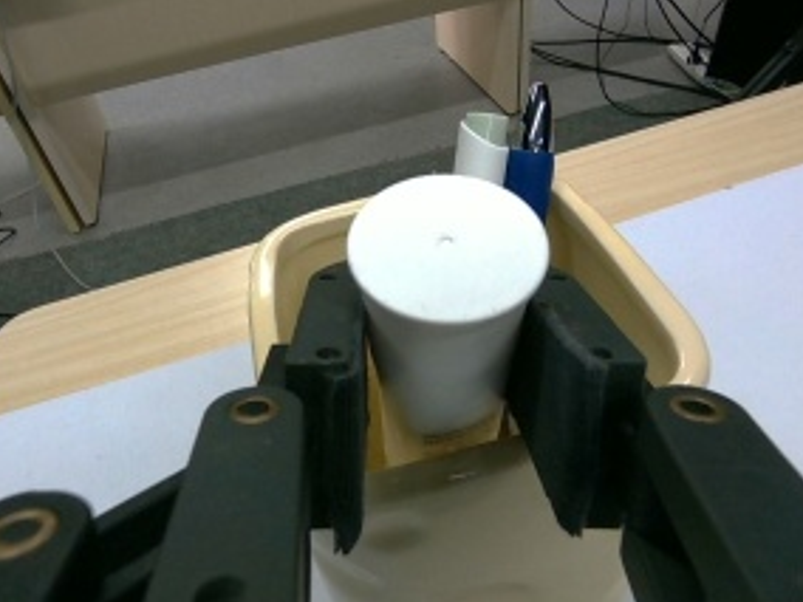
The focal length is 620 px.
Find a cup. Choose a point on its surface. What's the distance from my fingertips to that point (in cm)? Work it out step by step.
Where the fingertips would meet: pixel (438, 309), depth ≈ 11.4 cm
Cup: pixel (448, 244), depth ≈ 9.0 cm
Forward = object depth - fingertip depth = 9.0 - 11.4 = -2.4 cm
Right of the fingertips ≈ -0.1 cm
Down from the fingertips ≈ -1.1 cm
Distance = √(forward² + right² + down²) = √((-2.4)² + (-0.1)² + (-1.1)²) = 2.6 cm
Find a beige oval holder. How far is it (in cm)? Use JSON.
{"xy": [465, 544], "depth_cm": 11.2}
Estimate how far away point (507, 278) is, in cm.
8.6
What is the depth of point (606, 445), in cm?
7.7
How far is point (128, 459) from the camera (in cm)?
24.2
